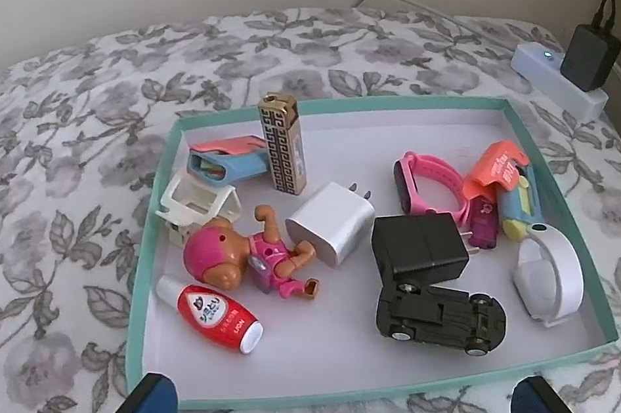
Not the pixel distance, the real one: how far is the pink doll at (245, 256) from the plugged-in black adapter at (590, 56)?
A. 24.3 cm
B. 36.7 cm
B
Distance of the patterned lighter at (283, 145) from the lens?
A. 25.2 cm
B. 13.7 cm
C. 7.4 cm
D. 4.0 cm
A
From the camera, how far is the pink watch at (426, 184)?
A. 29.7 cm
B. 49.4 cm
A
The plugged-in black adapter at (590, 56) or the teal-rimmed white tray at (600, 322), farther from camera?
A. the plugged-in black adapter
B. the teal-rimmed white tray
A
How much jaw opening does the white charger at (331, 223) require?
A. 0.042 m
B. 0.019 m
A
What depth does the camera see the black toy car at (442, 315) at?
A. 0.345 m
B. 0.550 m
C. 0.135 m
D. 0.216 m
D
